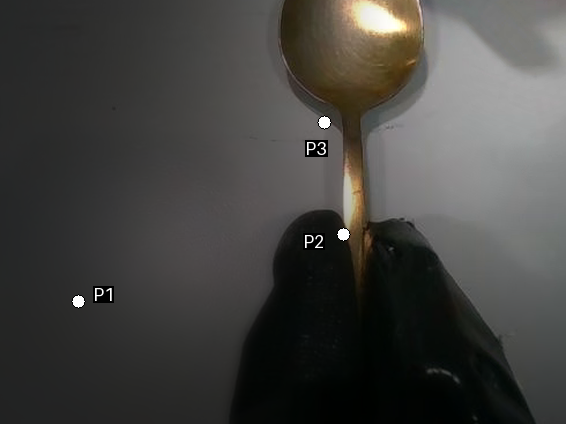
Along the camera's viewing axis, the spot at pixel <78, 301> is 4.5 inches out.
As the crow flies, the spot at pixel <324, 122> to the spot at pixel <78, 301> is 3.0 inches.
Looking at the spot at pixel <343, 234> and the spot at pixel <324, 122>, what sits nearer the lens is the spot at pixel <343, 234>.
